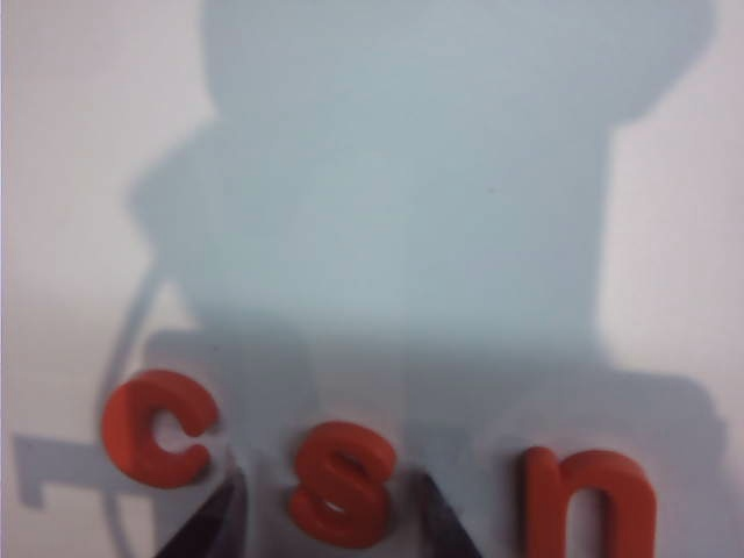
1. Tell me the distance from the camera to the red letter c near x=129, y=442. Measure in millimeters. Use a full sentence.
The estimated depth of the red letter c near x=129, y=442 from the camera is 108mm.
